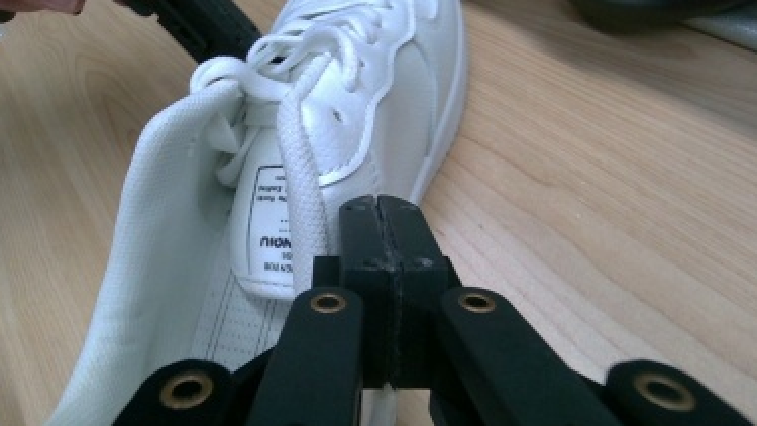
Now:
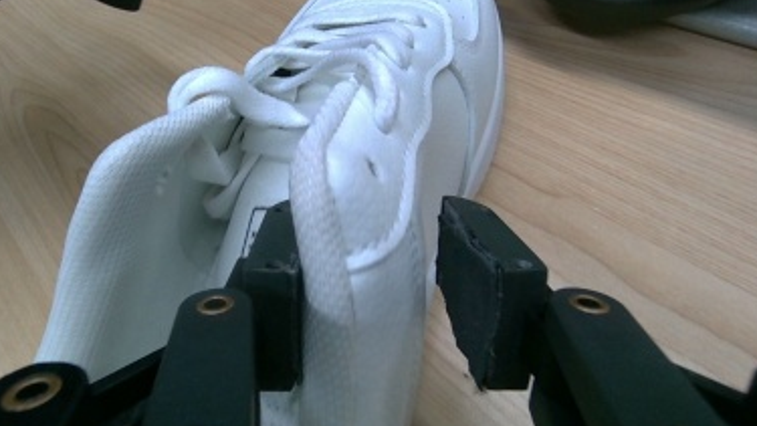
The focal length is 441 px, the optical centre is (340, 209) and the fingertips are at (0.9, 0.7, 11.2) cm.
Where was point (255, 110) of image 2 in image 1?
[257, 89]
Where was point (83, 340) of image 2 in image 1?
[132, 275]
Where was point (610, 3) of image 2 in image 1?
[620, 4]
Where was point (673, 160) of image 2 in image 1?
[663, 159]
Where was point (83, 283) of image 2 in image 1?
[136, 226]
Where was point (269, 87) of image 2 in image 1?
[268, 71]
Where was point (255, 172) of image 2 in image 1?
[257, 142]
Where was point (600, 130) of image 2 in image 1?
[599, 126]
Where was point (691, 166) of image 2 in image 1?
[679, 166]
